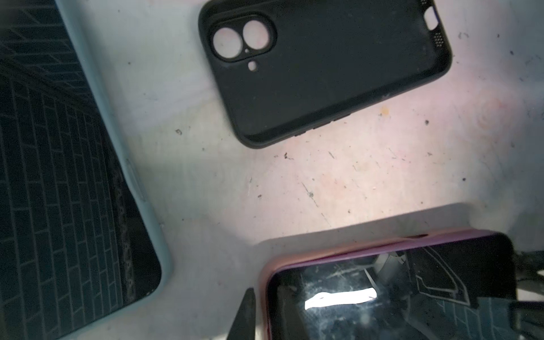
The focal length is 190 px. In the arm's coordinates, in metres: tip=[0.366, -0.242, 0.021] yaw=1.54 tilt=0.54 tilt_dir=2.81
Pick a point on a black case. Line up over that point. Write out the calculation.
Black case: pixel (348, 53)
Going straight down, the gripper lands at: (259, 286)
Gap right in the image ≈ 0.055 m
Gap up in the image ≈ 0.127 m
Image right, in the arm's axes = (cos(yaw), sin(yaw)) = (cos(1.54), sin(1.54)) = (0.031, 1.000)
Image up, in the arm's axes = (-sin(yaw), cos(yaw)) = (-1.000, 0.031)
Move = gap right · image right + gap up · image up = 0.055 · (0.031, 1.000) + 0.127 · (-1.000, 0.031) = (-0.125, 0.059) m
New position = tip + move = (0.366, -0.242) + (-0.125, 0.059) = (0.241, -0.183) m
Distance to move = √((-0.125)² + 0.059²) = 0.138 m
Lined up to begin with (within 0.02 m)? 0.138 ≥ 0.02, so no
